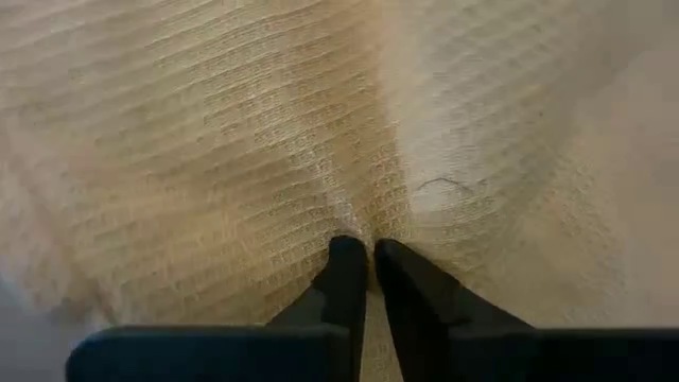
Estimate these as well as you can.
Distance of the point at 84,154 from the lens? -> 8.9 cm
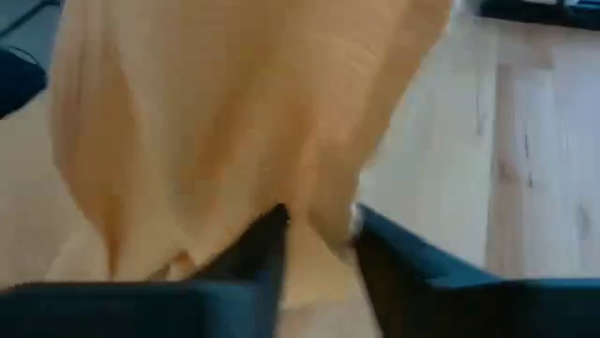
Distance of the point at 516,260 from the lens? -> 19.2 cm
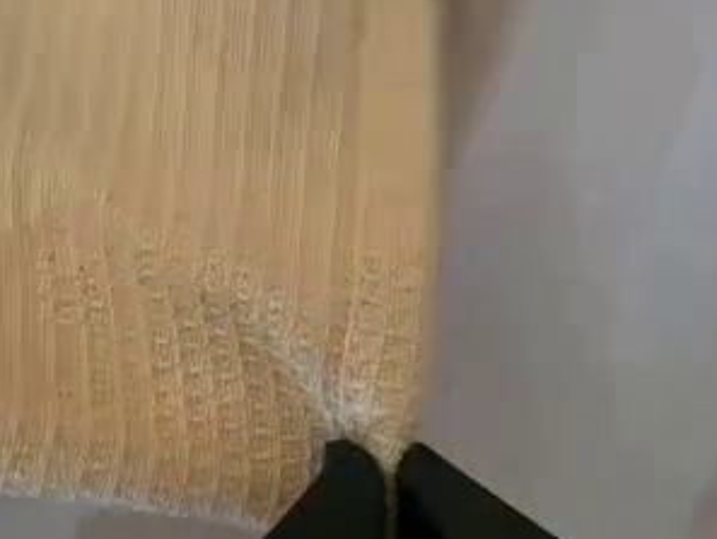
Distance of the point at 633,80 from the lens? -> 17.9 cm
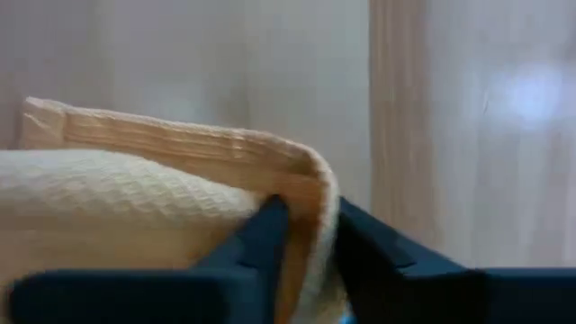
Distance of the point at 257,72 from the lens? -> 10.6 cm
